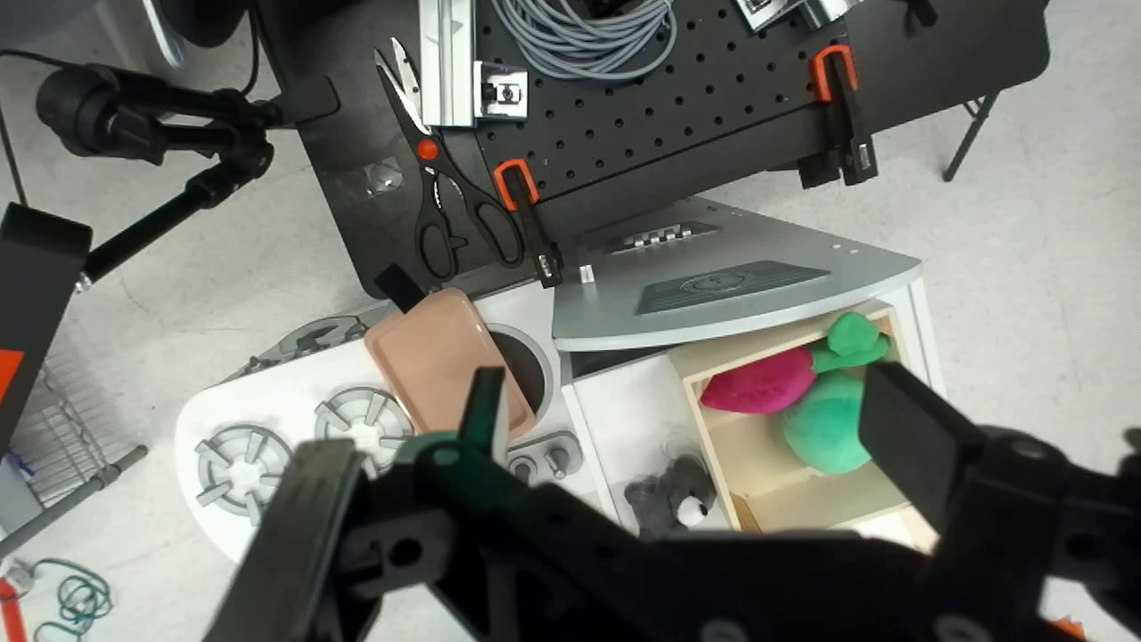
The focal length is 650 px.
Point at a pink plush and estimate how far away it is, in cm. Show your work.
Pixel: (759, 389)
Opposite edges: (750, 363), (768, 412)
Apparent size = √((768 - 750)² + (412 - 363)²) = 52 px
Real size ≈ 3.5 cm
Distance from the camera = focal length × real size / apparent size = 650 × 3.5 / 52 = 43.8 cm
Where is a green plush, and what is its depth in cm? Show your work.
Pixel: (822, 417)
Opposite edges: (820, 375), (828, 473)
Apparent size = √((828 - 820)² + (473 - 375)²) = 98 px
Real size ≈ 6.3 cm
Distance from the camera = focal length × real size / apparent size = 650 × 6.3 / 98 = 41.8 cm
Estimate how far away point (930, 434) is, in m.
0.13
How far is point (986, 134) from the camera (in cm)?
121.9
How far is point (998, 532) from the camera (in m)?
0.09
